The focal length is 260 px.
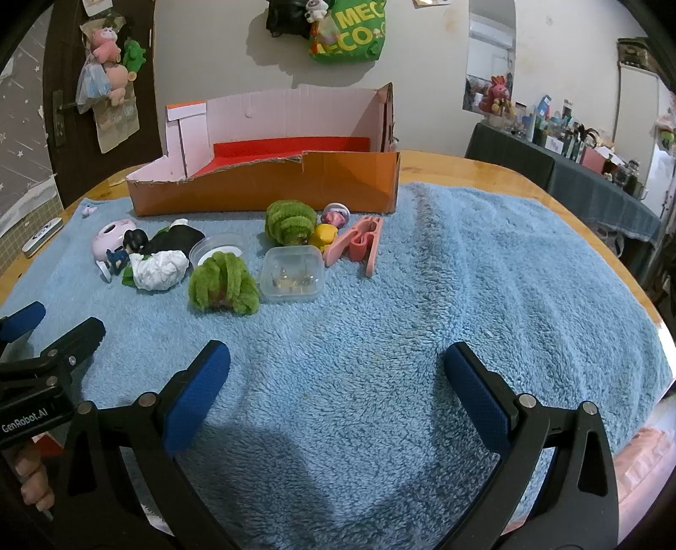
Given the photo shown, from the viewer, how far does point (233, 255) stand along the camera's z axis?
0.13 metres

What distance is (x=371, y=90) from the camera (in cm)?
30.9

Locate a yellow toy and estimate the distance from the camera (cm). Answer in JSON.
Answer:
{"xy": [323, 235], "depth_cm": 16.1}

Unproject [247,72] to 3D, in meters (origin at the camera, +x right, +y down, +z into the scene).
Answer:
(-0.453, -1.010, 1.002)

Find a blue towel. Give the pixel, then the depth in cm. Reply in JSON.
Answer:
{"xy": [464, 275], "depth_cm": 14.9}

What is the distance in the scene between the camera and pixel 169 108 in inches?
9.25

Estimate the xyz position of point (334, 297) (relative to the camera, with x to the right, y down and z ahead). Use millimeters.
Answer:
(-1, 15, 140)

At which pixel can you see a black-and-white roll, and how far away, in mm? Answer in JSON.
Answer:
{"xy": [162, 258], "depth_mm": 136}

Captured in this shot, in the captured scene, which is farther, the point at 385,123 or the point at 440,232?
the point at 385,123

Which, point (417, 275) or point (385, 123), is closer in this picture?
point (417, 275)

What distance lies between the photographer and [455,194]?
0.27 m

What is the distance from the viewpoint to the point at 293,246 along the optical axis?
15.8cm

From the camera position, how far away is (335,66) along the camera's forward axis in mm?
983

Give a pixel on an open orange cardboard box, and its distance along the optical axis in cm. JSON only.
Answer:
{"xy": [262, 186], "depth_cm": 19.5}

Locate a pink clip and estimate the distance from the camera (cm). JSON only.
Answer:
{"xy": [359, 245], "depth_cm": 16.1}

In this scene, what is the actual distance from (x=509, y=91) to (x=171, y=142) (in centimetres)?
151.4

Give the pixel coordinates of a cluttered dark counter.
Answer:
(592, 186)

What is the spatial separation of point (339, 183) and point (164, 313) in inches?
6.06

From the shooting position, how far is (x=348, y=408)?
0.298ft

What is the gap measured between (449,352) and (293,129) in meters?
0.37

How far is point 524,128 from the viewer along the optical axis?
0.87 m

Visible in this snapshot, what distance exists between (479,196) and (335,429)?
0.28 m

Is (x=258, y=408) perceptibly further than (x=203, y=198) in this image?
No
